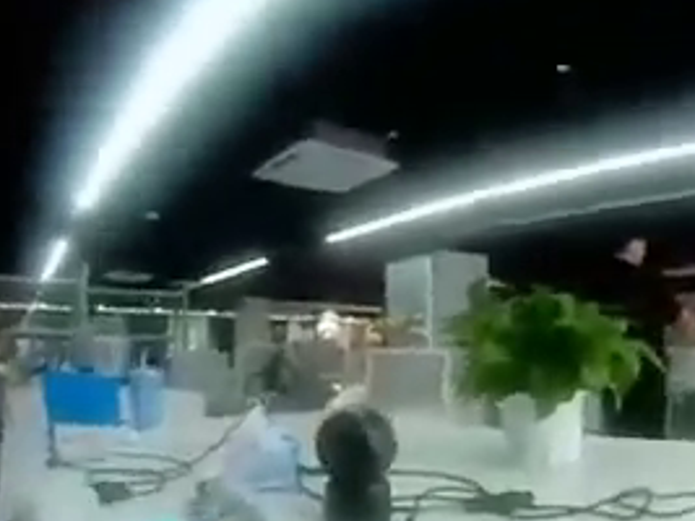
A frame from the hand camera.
How much farther away does point [290, 191] sit than point [394, 1] (m)? Tell me briefly.
Answer: 2.27 metres behind.
What distance is point [71, 152] from the camera at (m)? Answer in a sentence.
Answer: I'd say 3.92 metres.
If I'm looking through this camera, how far away is point [428, 16] (m)? Tell me briefly.
Answer: Estimated at 2.69 metres.
i need the depth for point [339, 84]
Give it in m. Tell me briefly.
Answer: About 3.35 metres from the camera.
the depth at point [443, 121] (m)? Answer in a sentence.
Answer: That's 3.73 metres.
Let me check the distance from point [443, 121] to point [290, 191]. Give it in m. Tell me briefly.
Answer: Best guess: 1.66 metres.
what is distance of point [495, 126] to the camera
Give it in m. Tell me briefly.
Answer: About 3.75 metres.
how far apart point [495, 126] and point [394, 1]
Give it in m. Answer in a sentence.
Answer: It's about 1.47 metres.
